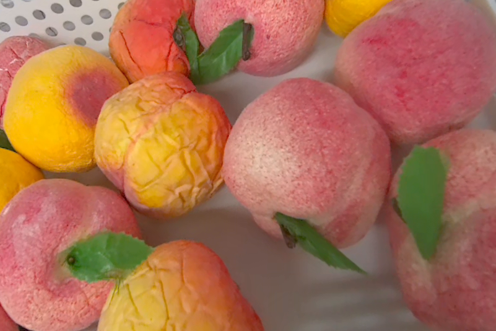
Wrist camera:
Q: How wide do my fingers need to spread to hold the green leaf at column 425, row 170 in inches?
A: 0.6 inches.
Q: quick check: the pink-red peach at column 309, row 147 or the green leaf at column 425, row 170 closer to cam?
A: The green leaf.
